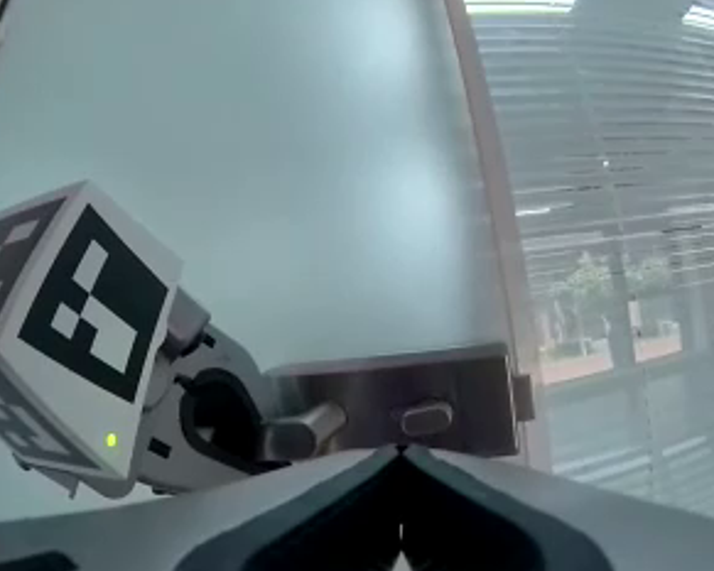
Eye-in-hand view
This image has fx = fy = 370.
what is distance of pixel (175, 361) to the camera 18.0 cm
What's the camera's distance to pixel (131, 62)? 47.1 cm
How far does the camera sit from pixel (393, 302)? 42.5 cm
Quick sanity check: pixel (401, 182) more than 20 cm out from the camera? Yes
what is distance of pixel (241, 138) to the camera 44.9 cm
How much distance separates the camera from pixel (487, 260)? 40.5 cm
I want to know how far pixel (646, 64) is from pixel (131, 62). 79.6 cm
